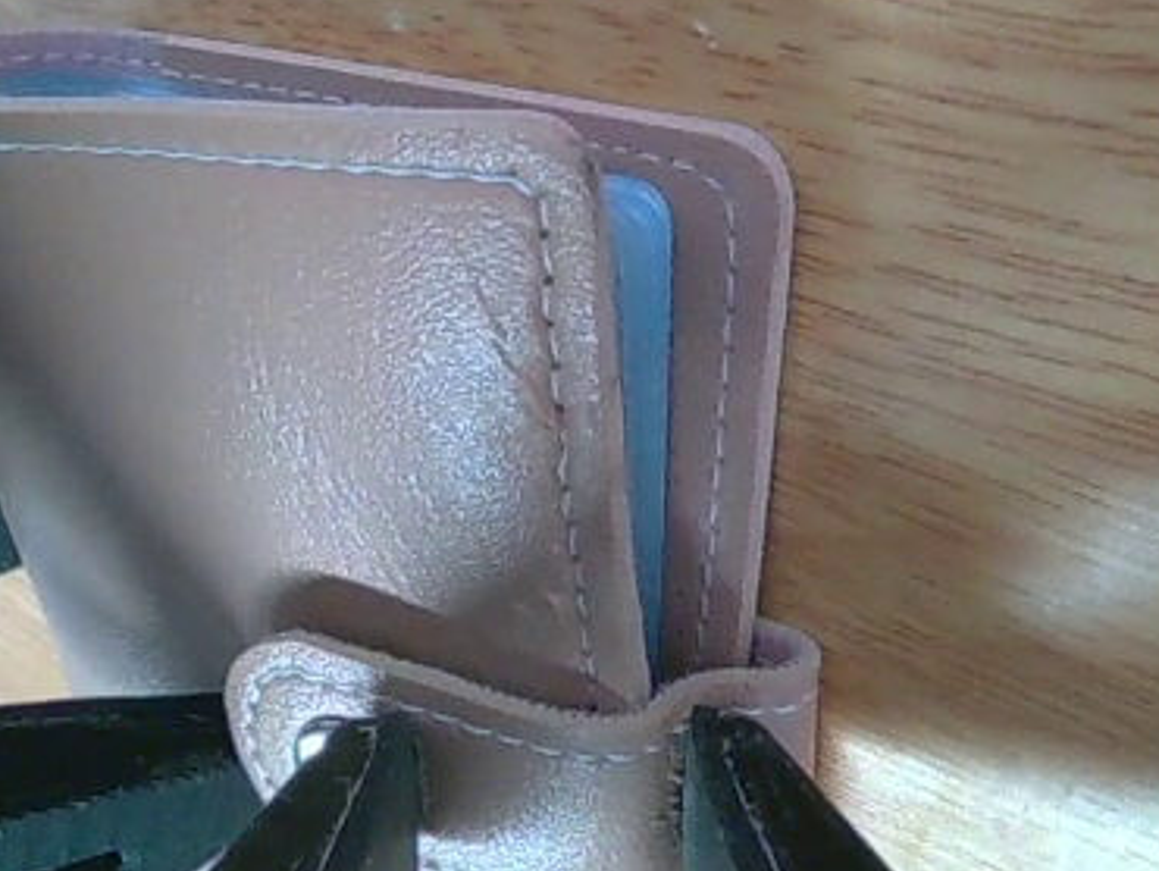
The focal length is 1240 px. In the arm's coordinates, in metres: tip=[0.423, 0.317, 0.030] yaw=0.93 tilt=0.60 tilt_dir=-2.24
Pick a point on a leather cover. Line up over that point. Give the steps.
Leather cover: at (280, 324)
Going straight down, the gripper lands at: (547, 781)
Error right in the picture ≈ -0.019 m
Error up in the picture ≈ 0.036 m
Picture right, in the arm's axes = (cos(yaw), sin(yaw)) = (cos(0.93), sin(0.93)) = (0.598, 0.802)
Picture up, in the arm's axes = (-sin(yaw), cos(yaw)) = (-0.802, 0.598)
Move = error right * picture right + error up * picture up = -0.019 * (0.598, 0.802) + 0.036 * (-0.802, 0.598) = (-0.040, 0.006) m
New position = tip + move = (0.423, 0.317) + (-0.040, 0.006) = (0.383, 0.323) m
Distance to move = sqrt((-0.040)^2 + 0.006^2) = 0.040 m
Lined up before the move (within 0.02 m)? 0.040 >= 0.02, so no
